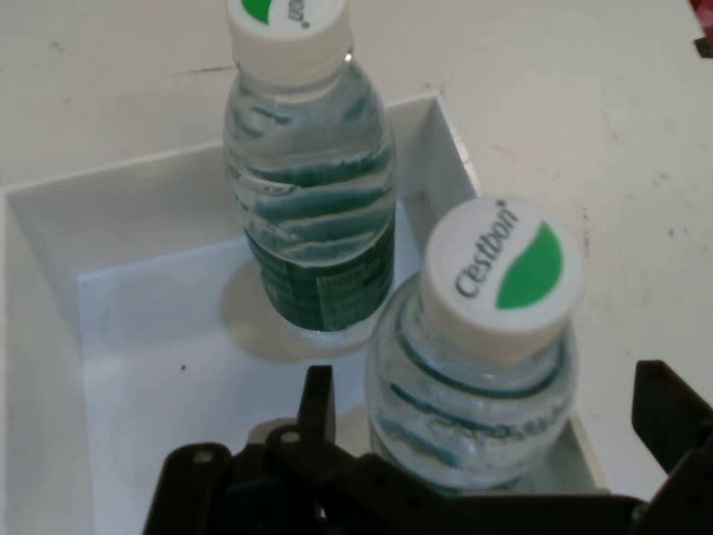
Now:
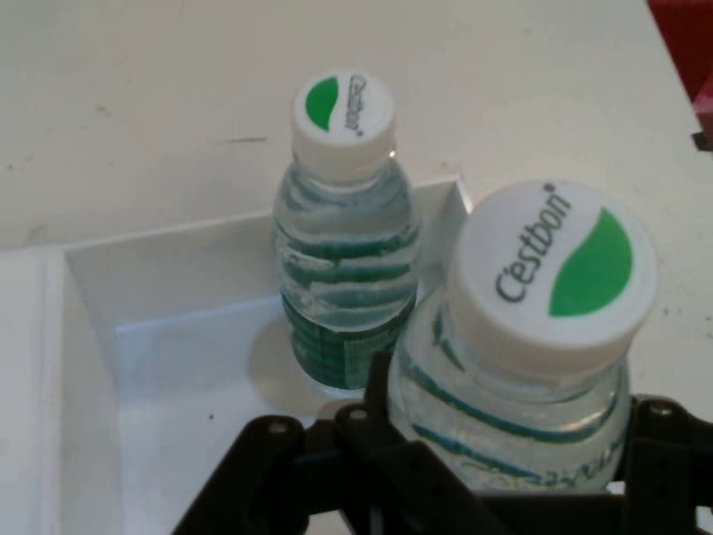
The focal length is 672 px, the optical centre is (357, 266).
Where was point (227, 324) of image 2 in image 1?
[197, 269]
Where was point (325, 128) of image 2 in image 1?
[265, 21]
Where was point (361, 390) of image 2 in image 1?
[340, 332]
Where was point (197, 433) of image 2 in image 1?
[169, 385]
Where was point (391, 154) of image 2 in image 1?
[348, 56]
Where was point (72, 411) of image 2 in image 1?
[23, 369]
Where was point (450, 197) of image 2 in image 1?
[430, 117]
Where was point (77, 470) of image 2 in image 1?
[32, 432]
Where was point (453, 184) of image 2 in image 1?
[433, 100]
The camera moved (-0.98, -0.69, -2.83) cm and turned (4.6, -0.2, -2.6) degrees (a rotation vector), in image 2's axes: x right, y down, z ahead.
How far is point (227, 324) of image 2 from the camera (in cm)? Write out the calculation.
Same point in image 1: (197, 269)
Lens distortion: small
Without the rotation = (197, 269) rotated by (-4.6, 0.2, 2.6) degrees = (198, 316)
Parallax in x = 198 - 227 = -29 px
Pixels from centre = 198 - 357 = -159 px
Depth = (focal length * move right - pixels from centre * move ahead) / parallax = (672 * (-0.98) - (-159) * (-2.83)) / (-29) = (-658.56 - 449.97) / (-29) = -1108.53 / (-29) = 38.2 cm
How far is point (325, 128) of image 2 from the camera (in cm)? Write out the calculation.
Same point in image 1: (265, 21)
Lens distortion: small
Without the rotation = (265, 21) rotated by (-4.6, 0.2, 2.6) degrees = (279, 77)
Parallax in y = 77 - 128 = -51 px
Pixels from centre = 77 - 266 = -189 px
Depth = (focal length * move down - pixels from centre * move ahead) / parallax = (672 * (-0.69) - (-189) * (-2.83)) / (-51) = (-463.68 - 534.87) / (-51) = -998.55 / (-51) = 19.6 cm
